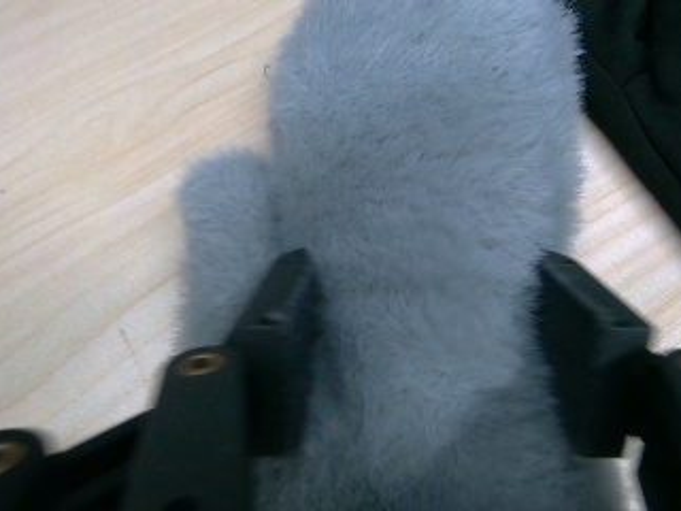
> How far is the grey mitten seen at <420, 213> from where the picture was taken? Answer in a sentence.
The grey mitten seen at <420, 213> lies at roughly 0.093m from the camera.
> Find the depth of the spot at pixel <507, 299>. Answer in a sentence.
The spot at pixel <507, 299> sits 0.087m from the camera.
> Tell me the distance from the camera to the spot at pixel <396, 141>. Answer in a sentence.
The camera sees the spot at pixel <396, 141> at a depth of 0.098m.
